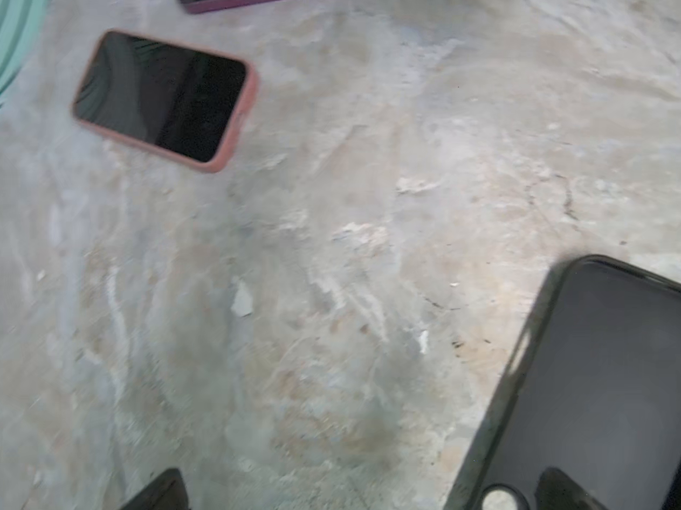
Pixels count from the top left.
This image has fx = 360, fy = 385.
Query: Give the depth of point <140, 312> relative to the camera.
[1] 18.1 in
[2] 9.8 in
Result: [2]
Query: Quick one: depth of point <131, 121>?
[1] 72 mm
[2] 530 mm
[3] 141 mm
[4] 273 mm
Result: [4]
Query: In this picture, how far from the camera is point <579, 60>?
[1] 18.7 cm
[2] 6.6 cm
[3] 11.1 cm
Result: [1]
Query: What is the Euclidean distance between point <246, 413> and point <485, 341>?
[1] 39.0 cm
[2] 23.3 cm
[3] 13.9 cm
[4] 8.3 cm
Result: [3]
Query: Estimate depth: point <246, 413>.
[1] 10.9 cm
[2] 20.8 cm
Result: [2]
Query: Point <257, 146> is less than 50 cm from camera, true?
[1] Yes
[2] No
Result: [1]
